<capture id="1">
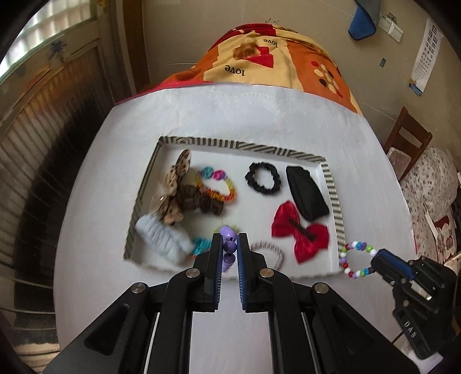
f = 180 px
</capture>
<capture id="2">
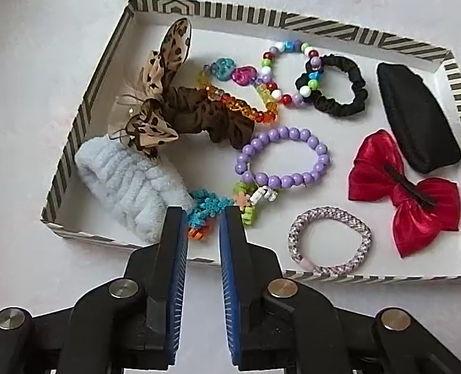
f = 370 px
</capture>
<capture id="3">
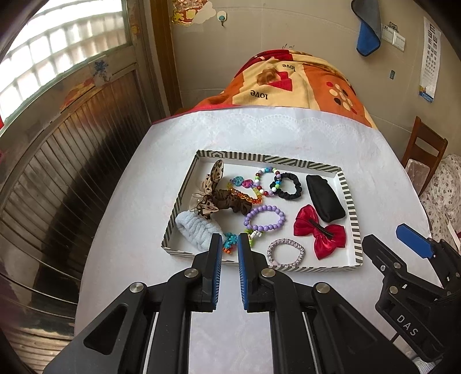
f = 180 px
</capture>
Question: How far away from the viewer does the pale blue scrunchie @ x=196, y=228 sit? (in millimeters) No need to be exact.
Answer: 263 mm

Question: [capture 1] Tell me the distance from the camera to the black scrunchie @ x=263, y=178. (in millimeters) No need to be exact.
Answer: 317 mm

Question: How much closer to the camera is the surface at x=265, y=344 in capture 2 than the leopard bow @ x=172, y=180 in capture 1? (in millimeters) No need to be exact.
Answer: 189 mm

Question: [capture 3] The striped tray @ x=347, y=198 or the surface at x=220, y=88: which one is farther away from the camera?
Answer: The surface at x=220, y=88

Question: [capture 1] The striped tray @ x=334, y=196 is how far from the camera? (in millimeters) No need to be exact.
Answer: 281 mm

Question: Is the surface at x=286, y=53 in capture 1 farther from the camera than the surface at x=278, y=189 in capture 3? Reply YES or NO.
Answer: YES

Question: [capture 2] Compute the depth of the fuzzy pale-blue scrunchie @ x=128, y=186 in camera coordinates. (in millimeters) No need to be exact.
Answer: 228 mm

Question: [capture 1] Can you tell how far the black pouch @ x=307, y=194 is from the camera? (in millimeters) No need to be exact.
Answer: 277 mm

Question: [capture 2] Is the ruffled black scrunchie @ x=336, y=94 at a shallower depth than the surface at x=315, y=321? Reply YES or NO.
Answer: NO

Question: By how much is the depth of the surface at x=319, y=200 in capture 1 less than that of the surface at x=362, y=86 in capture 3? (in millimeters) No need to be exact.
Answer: 256 mm

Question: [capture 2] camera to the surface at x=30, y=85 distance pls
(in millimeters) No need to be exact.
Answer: 290 mm

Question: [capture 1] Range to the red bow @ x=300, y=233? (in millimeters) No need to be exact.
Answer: 258 mm

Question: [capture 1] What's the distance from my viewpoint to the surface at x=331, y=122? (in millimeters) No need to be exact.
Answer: 382 mm

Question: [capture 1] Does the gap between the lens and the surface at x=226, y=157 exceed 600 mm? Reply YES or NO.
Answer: NO

